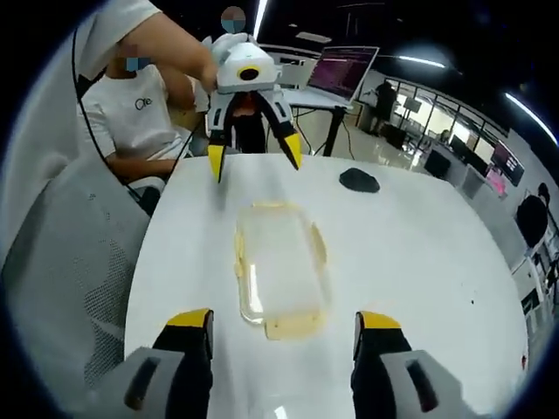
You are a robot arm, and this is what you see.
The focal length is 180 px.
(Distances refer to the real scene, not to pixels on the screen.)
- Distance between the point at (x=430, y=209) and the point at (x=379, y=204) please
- About 0.216m
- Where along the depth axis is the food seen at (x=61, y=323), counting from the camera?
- No food in view, so I can't say.
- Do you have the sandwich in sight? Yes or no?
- No
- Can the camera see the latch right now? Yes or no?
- Yes
